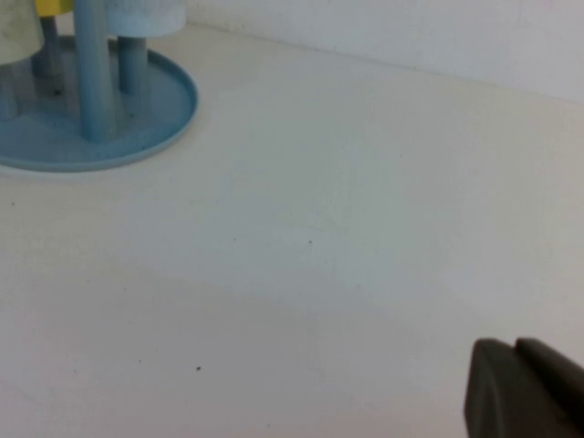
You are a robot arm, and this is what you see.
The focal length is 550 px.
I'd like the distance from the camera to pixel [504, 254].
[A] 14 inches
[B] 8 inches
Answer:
A
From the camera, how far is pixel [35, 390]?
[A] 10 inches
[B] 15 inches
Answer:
A
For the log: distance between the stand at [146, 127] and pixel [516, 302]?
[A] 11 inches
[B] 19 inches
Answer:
A
